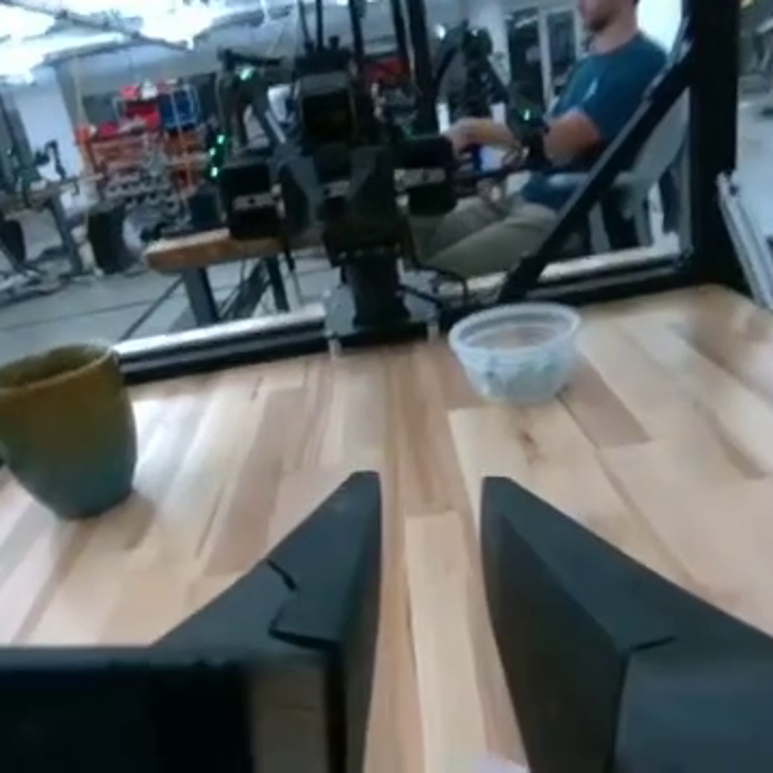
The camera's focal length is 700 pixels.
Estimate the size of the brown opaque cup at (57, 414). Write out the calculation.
True span ≈ 13.0 cm
Endpoints: (39, 355), (89, 515)
Span in pixels = √((89 - 39)² + (515 - 355)²) = 168 px
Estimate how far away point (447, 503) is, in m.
0.455
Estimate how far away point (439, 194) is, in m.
0.569
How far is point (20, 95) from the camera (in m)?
4.692
